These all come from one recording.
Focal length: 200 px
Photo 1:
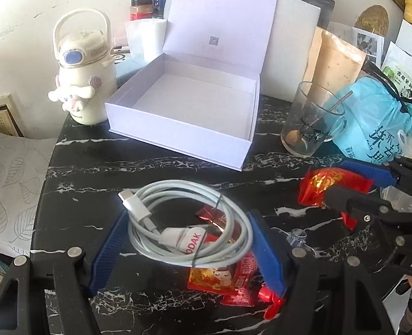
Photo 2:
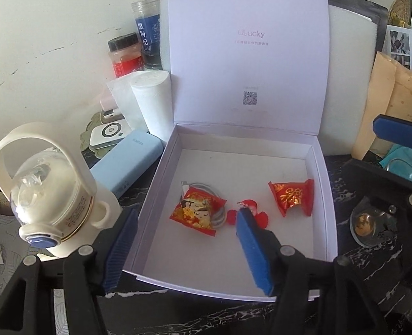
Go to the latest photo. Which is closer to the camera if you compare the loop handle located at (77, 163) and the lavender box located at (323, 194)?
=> The loop handle.
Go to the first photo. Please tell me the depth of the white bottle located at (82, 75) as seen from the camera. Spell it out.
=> Twenty-two centimetres.
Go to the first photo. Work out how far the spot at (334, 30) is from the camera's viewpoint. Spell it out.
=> Forty centimetres.
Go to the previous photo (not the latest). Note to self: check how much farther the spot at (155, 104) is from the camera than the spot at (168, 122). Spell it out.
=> Ten centimetres.
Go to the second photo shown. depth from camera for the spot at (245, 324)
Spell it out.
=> Eighteen centimetres.
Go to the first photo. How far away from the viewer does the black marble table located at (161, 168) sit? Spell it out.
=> Twenty-eight centimetres.
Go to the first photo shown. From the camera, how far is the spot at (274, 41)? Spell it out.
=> Thirty-five centimetres.
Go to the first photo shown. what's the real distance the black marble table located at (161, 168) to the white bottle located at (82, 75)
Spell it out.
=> Eighteen centimetres.
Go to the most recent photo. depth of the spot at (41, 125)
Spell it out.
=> Eleven centimetres.
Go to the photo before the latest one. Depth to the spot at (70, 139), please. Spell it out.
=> Twenty-nine centimetres.
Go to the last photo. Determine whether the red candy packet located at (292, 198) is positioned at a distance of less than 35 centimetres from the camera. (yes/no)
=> Yes.
